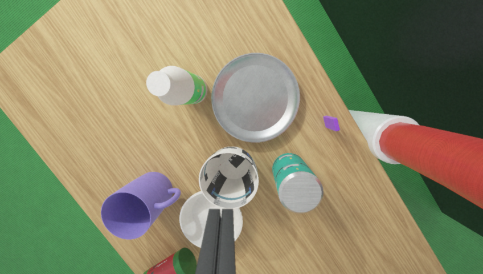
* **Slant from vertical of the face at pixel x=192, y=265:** 0°
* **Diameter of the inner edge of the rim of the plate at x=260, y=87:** 15.9cm
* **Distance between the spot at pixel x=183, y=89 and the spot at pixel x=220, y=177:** 20.1cm
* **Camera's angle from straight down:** 10°
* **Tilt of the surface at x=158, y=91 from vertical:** 90°
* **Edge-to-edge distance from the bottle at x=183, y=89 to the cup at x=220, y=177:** 9.1cm
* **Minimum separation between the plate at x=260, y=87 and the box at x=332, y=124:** 5.3cm
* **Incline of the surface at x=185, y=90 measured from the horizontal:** 65°
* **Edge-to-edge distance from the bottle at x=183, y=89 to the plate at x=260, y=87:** 1.2cm
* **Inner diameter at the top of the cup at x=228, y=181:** 9.2cm
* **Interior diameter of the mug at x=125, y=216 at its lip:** 8.2cm
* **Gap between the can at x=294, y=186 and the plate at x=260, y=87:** 3.9cm
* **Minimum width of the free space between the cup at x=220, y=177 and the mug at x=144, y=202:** 6.0cm
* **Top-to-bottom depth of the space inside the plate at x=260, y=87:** 1.5cm
